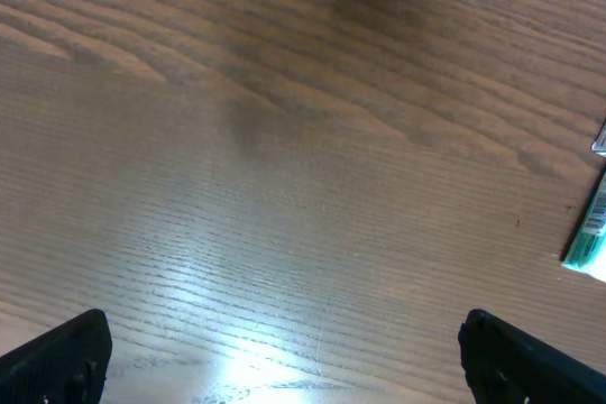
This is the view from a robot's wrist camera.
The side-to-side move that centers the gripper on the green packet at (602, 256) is twenty-one centimetres right.
